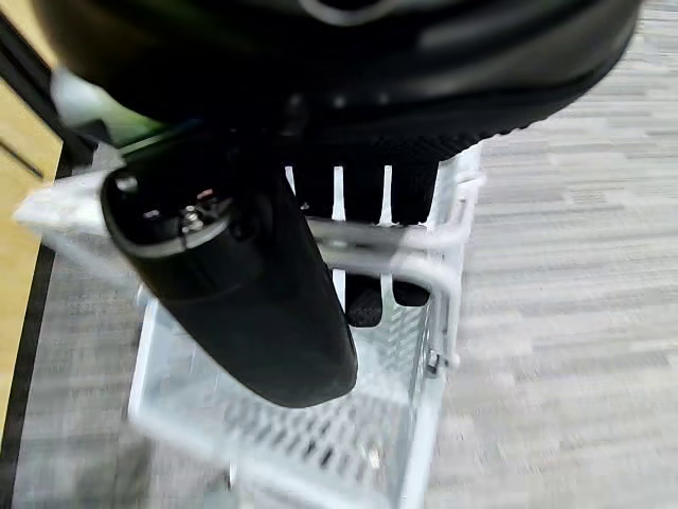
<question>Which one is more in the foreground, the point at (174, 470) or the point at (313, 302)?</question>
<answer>The point at (313, 302).</answer>
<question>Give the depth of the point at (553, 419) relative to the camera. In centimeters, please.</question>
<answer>58.4 cm.</answer>
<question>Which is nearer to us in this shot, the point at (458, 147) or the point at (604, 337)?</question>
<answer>The point at (458, 147).</answer>
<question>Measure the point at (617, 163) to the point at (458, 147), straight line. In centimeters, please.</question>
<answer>104.1 cm.</answer>
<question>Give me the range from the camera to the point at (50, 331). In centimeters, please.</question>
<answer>63.9 cm.</answer>
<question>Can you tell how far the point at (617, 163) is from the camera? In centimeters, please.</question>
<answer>81.2 cm.</answer>
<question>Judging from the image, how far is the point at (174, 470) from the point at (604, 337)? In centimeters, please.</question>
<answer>85.1 cm.</answer>
